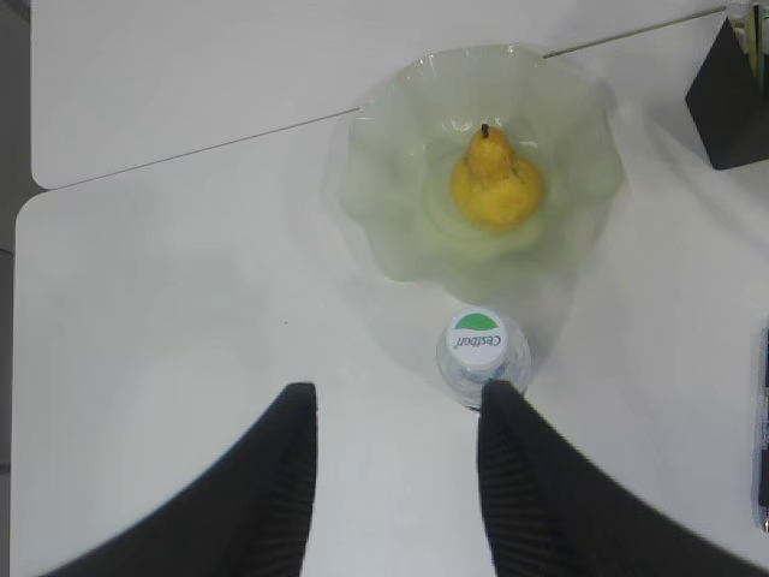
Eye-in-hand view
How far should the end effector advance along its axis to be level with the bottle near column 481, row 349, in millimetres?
165
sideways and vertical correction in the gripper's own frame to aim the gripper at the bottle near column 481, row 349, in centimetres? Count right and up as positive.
(4.6, -7.3)
